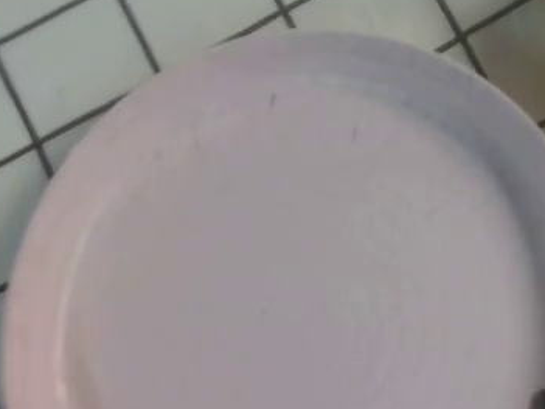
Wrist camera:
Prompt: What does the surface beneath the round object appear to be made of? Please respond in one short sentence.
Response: It appears to be made of white tiles with dark lines between them.

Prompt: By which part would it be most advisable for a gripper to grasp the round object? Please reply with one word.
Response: Rim

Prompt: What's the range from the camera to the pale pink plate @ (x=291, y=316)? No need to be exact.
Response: roughly 313 mm

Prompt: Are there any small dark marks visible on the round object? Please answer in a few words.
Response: Yes, there are a few.

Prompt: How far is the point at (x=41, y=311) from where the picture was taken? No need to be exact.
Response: roughly 315 mm

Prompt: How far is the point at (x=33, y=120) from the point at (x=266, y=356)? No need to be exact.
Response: roughly 124 mm

